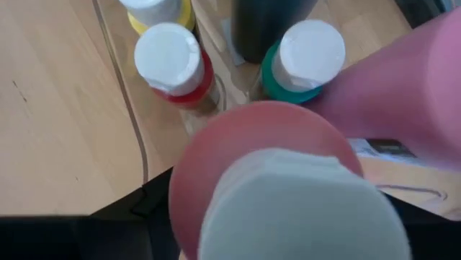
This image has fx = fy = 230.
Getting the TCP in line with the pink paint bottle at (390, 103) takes 0.039 m right and 0.038 m up.
